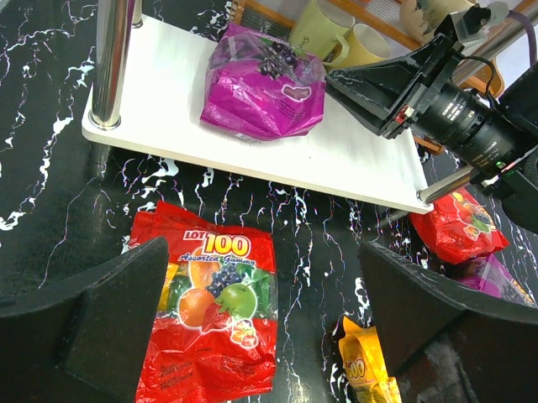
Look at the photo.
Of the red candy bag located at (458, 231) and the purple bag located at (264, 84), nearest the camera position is the purple bag.
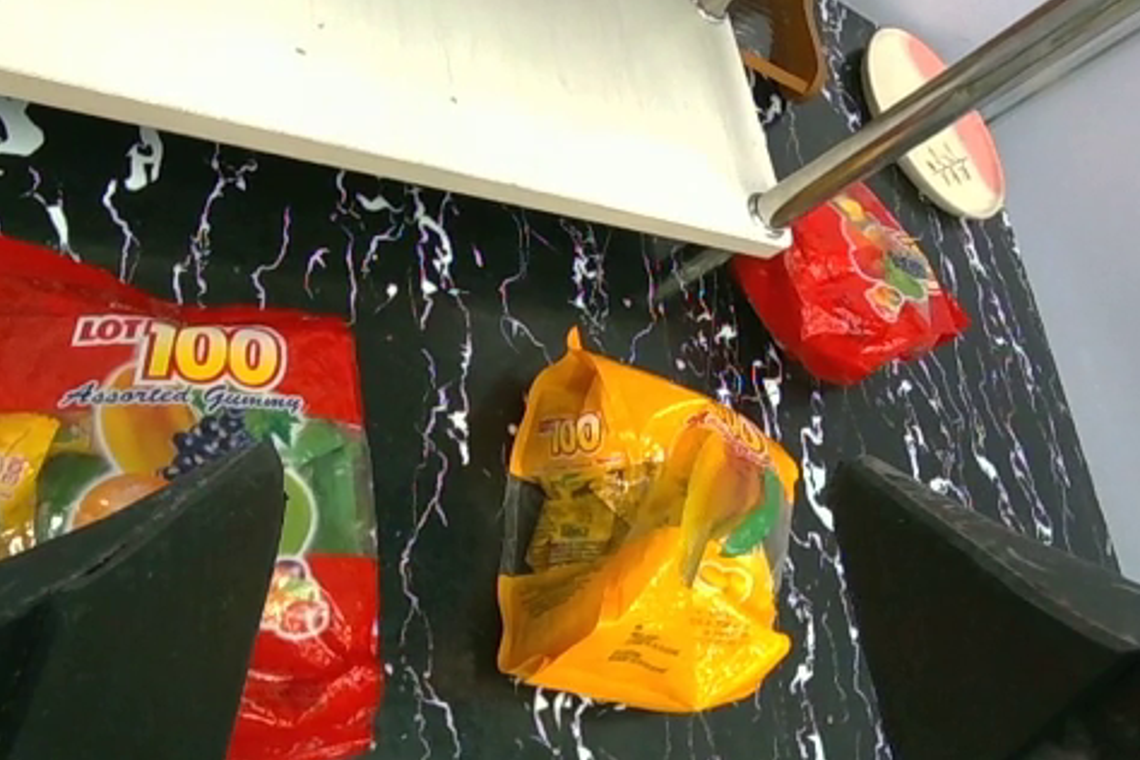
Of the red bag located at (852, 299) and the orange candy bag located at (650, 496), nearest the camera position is the orange candy bag.
